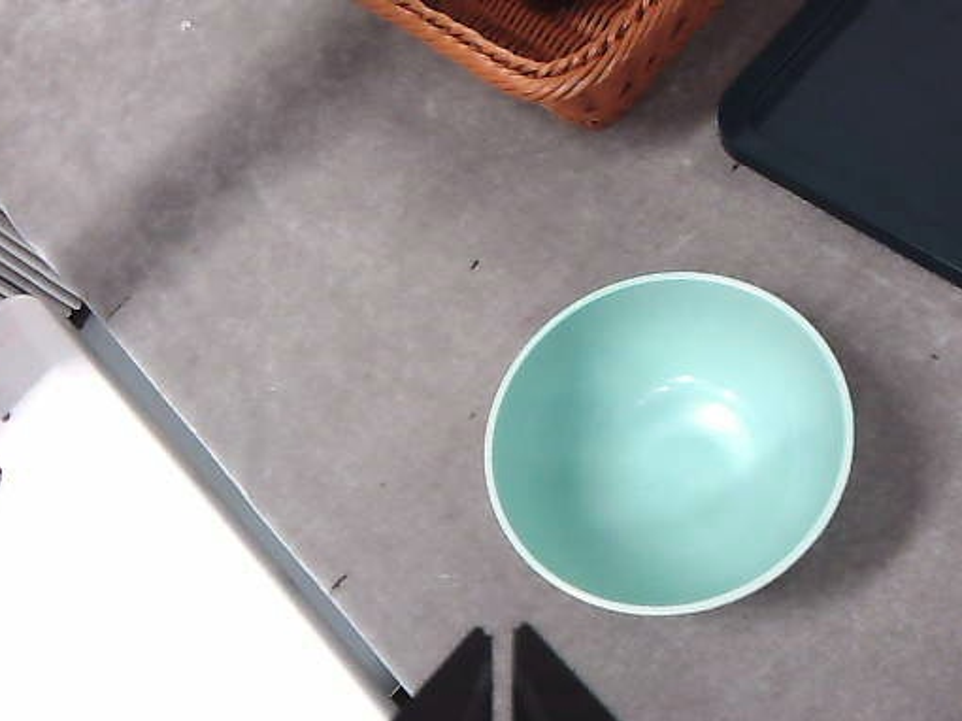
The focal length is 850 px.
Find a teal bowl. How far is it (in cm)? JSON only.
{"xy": [668, 425], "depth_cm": 33.6}
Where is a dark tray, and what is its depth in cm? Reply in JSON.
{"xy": [925, 121], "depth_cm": 34.0}
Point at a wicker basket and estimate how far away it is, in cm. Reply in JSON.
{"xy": [585, 57], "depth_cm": 33.5}
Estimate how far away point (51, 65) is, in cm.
57.7
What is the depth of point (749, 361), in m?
0.308
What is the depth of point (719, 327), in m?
0.306
